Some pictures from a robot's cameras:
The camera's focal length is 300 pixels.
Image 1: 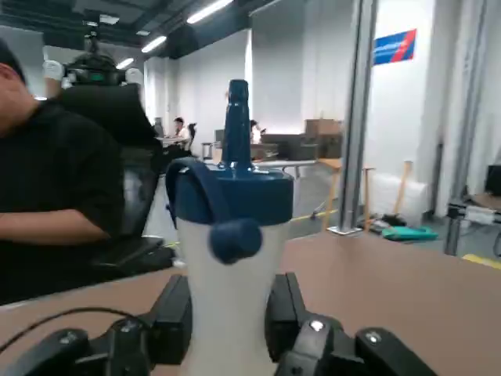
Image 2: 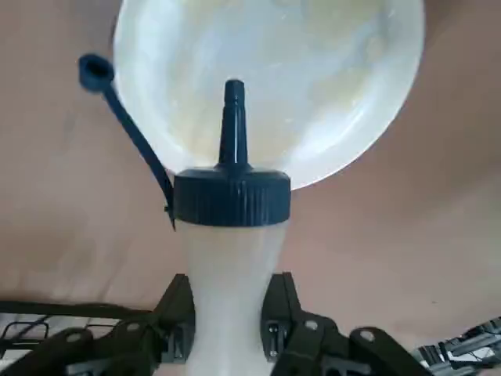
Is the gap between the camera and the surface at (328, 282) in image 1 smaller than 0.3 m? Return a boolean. false
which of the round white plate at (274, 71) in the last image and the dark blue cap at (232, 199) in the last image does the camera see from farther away the round white plate
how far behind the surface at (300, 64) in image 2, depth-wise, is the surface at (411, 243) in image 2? 0.19 m
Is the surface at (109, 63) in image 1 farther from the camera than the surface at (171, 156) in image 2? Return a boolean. true
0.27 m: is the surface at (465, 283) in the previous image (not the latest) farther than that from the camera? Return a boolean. true
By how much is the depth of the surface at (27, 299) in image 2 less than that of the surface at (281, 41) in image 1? 4.73 m
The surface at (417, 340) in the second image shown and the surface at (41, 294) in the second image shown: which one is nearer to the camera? the surface at (41, 294) in the second image shown
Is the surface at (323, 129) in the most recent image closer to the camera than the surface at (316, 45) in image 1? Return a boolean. true
